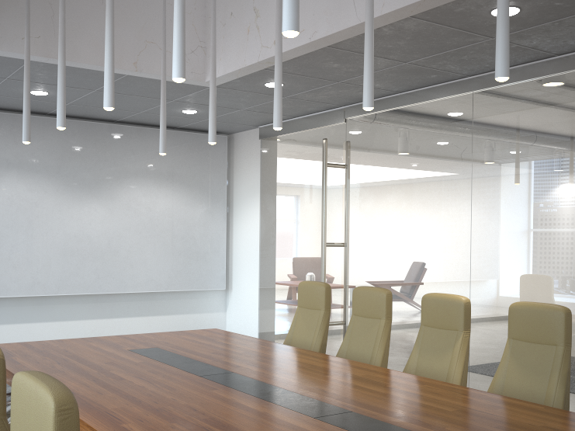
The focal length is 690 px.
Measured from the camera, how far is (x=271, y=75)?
285 inches

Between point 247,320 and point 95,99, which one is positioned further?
point 247,320

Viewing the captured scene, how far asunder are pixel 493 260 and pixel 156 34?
414cm

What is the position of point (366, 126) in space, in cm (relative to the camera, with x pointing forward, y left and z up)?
(859, -97, 110)

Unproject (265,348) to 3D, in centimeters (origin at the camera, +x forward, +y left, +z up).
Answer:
(566, 18, -110)

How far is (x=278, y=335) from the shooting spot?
393 inches

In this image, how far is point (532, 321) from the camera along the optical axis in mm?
4559

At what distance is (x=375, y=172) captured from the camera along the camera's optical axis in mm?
8425

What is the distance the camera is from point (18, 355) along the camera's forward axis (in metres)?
5.11

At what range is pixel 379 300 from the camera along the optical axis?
5.74 metres

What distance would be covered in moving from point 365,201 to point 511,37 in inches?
123

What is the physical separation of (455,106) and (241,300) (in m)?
4.93

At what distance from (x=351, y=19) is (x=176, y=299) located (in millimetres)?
6353

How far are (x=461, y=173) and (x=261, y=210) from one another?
3.80m

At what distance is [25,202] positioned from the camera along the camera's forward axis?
922 cm

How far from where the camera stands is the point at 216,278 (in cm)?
1093

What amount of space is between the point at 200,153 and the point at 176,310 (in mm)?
2497

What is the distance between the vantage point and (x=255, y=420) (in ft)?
11.2

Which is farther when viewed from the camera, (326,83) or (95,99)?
(95,99)

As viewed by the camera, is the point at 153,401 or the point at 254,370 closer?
the point at 153,401

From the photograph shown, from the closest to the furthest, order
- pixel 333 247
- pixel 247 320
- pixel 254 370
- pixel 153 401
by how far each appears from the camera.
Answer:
pixel 153 401 → pixel 254 370 → pixel 333 247 → pixel 247 320

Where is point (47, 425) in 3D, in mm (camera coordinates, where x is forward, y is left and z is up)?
(1735, 620, -544)

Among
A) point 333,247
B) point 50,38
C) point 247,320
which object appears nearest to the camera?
point 50,38
